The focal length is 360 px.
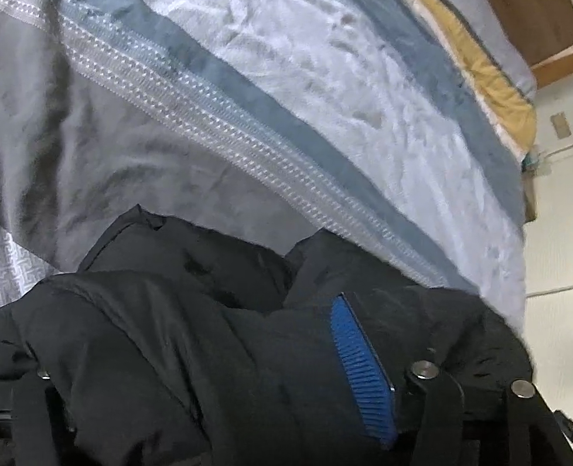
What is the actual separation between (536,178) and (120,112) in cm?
205.7

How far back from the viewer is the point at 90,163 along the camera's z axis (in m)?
0.24

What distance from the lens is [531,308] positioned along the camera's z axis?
1.35m

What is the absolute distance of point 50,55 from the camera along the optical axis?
0.22m

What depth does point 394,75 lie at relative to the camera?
0.58 metres

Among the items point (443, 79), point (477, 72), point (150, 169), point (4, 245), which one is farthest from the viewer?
point (477, 72)

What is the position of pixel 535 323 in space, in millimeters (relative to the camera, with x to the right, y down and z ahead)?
(1128, 420, 1299)

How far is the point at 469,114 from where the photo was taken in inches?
32.43

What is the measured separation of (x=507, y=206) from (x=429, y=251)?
53.6 centimetres

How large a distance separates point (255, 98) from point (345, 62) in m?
0.21

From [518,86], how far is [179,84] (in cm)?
124.8

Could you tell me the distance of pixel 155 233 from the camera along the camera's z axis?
0.24 m

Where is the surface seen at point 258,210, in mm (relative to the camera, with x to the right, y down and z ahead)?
(-26, -21, 335)

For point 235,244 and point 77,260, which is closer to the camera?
point 77,260

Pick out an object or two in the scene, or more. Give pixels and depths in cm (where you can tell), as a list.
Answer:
- bed cover (170, 38): 30.7 cm
- black puffy jacket (170, 367)

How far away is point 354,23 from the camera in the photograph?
53.2 cm

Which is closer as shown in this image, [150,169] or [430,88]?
[150,169]

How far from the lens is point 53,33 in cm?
22.5
